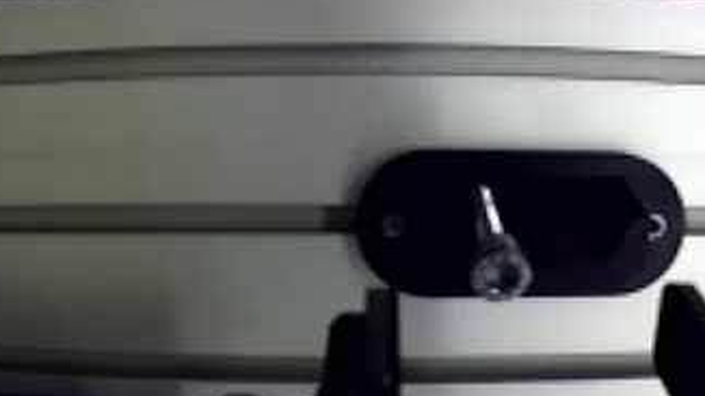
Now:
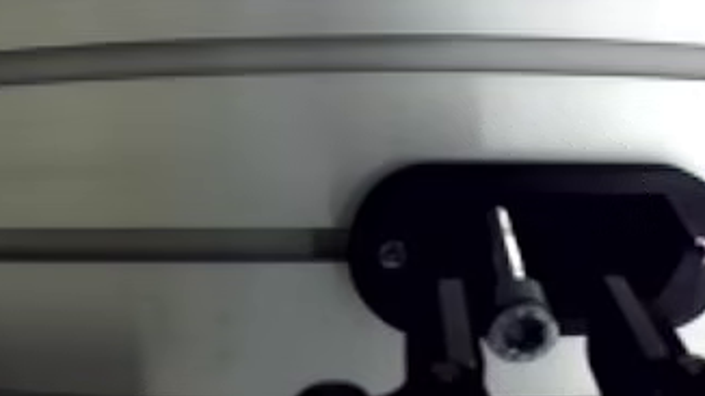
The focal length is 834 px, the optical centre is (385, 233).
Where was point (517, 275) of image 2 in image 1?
[496, 231]
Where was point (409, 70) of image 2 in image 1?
[406, 73]
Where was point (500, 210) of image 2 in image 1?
[483, 189]
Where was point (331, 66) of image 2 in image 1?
[341, 69]
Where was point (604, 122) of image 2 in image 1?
[570, 117]
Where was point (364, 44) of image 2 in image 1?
[368, 51]
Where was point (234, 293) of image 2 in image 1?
[256, 261]
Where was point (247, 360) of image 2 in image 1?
[266, 320]
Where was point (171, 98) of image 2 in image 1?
[206, 94]
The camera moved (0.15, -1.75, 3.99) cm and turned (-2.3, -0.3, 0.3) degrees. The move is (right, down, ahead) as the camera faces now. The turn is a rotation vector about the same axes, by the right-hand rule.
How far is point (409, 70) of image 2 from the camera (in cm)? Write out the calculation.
Match in image 1: (406, 73)
Lens distortion: small
With the camera's turn undone = (406, 73) rotated by (2.3, 0.3, -0.3) degrees = (410, 38)
Parallax in y = 38 - 70 = -32 px
Pixels from centre = 38 - 233 = -195 px
Depth = (focal length * move down - pixels from centre * move ahead) / parallax = (834 * (-1.75) - (-195) * 3.99) / (-32) = (-1459.5 - (-778.05)) / (-32) = -681.45 / (-32) = 21.3 cm
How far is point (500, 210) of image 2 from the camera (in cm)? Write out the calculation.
Match in image 1: (483, 189)
Lens distortion: small
With the camera's turn undone = (483, 189) rotated by (2.3, 0.3, -0.3) degrees = (487, 155)
Parallax in y = 155 - 210 = -55 px
Pixels from centre = 155 - 233 = -78 px
Depth = (focal length * move down - pixels from centre * move ahead) / parallax = (834 * (-1.75) - (-78) * 3.99) / (-55) = (-1459.5 - (-311.22)) / (-55) = -1148.28 / (-55) = 20.9 cm
